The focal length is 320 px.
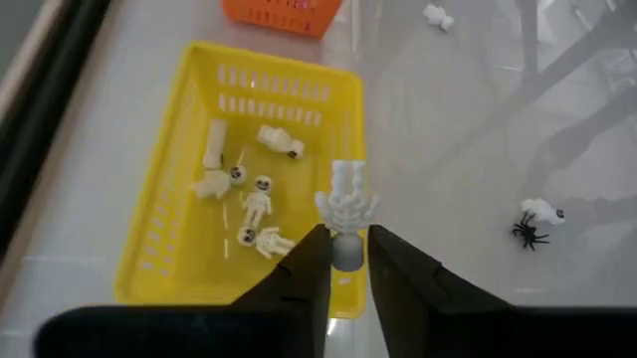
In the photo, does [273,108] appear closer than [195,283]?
No

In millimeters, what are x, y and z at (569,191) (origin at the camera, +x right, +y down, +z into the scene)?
(228, 9, 293)

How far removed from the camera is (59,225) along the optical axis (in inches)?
7.48

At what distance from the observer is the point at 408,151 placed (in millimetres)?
271

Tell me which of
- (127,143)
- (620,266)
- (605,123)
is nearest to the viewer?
(127,143)

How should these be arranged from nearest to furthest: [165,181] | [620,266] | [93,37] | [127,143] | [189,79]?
[165,181] < [189,79] < [127,143] < [93,37] < [620,266]

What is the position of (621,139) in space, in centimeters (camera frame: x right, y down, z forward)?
(32.0, -4.5, 33.9)

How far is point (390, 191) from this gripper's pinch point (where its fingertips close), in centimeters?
14.8

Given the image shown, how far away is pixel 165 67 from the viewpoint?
9.87 inches

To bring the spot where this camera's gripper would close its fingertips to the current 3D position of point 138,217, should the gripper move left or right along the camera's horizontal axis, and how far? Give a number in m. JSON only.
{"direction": "left", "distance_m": 0.095}

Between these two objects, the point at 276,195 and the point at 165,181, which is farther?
the point at 276,195

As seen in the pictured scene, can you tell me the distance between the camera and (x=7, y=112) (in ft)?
0.641

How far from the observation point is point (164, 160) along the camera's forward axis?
6.66 inches

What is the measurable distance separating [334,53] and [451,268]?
21.0 cm

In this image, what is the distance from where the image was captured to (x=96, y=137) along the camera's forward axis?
21.6 centimetres

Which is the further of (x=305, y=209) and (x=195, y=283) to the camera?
(x=305, y=209)

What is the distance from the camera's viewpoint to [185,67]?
0.188 meters

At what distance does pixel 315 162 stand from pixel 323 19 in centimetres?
13.0

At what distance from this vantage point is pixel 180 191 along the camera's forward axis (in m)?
0.191

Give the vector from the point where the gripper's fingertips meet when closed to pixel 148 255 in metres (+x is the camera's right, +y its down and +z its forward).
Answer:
(-0.095, 0.017, 0.047)

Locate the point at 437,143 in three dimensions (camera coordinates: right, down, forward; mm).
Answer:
(101, -33, 281)

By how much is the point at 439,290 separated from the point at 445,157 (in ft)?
0.765

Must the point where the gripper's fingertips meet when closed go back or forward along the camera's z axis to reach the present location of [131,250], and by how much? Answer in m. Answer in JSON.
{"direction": "forward", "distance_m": 0.034}

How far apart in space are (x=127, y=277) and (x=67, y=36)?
0.196m

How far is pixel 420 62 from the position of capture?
318 mm

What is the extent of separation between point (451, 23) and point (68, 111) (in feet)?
1.176

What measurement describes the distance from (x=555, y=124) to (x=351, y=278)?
29.6 centimetres
